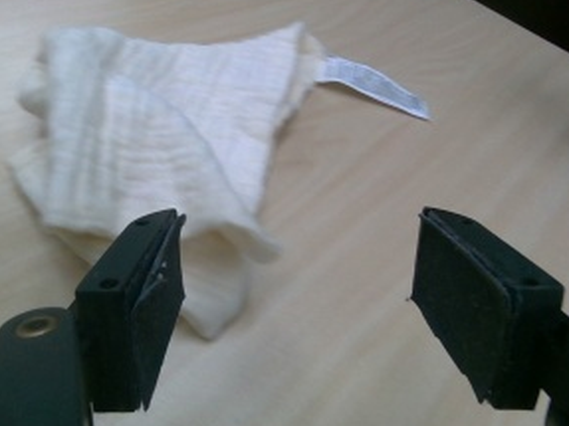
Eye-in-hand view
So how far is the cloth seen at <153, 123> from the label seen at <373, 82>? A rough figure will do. 204 millimetres
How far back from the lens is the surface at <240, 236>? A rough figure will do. 167 millimetres
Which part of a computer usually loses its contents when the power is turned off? The RAM.
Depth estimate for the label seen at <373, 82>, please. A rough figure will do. 341 millimetres
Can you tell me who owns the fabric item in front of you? No, I can't tell from a photo.
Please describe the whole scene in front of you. I'm looking down at a light, wood-grained surface with a loosely folded, off-white cloth on the left side, and a small white tag sticks out from it. The two dark jaws of my gripper are open at the lower left and right, with bare surface between them. The image is a little blurry, and a dark area shows in the top right corner.
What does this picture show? A crumpled cream-coloured cloth with a white tag lies on a light wooden surface, with my dark gripper fingers in the foreground.
